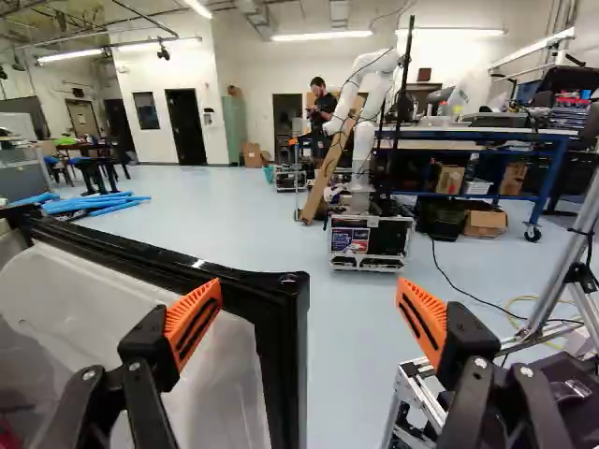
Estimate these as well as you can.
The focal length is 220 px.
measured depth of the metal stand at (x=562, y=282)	0.4 meters
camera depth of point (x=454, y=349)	0.1 meters
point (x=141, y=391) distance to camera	0.1 meters
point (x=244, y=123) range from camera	7.0 meters
